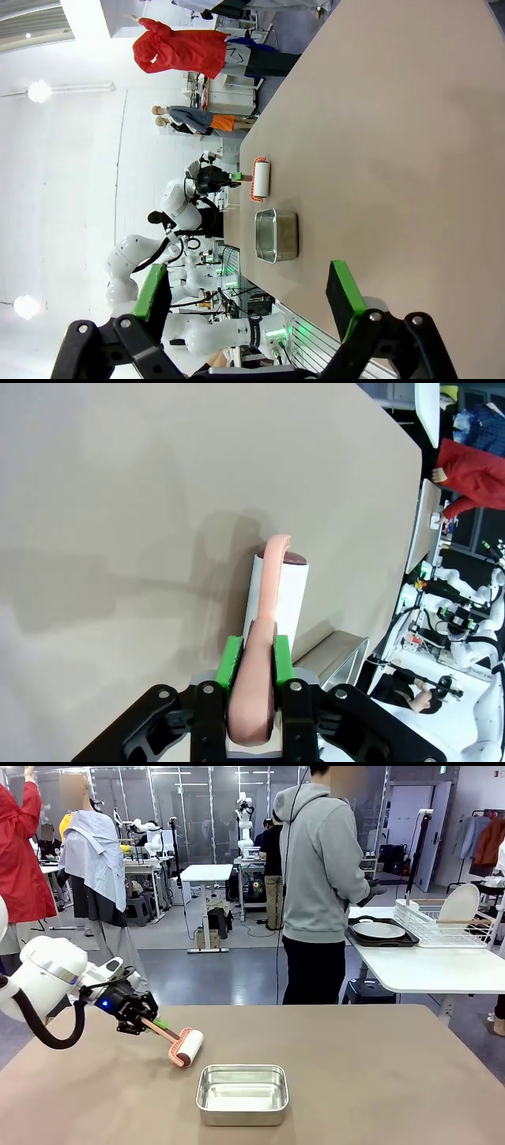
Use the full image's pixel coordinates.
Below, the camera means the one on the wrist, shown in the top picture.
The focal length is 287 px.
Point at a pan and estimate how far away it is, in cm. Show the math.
Position in the image: (276, 234)
Opposite edges: (277, 209), (277, 261)
Size in pixels = 261 - 209 = 52 px
Actual size ≈ 11.2 cm
Distance from the camera = focal length × actual size / size in pixels = 287 × 11.2 / 52 = 61.8 cm
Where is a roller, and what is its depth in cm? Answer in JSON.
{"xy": [262, 179], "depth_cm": 83.8}
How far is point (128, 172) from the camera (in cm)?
481.3
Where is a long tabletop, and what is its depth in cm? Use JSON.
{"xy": [395, 125], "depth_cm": 32.1}
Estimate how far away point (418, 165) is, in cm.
28.6
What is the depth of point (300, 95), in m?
0.62
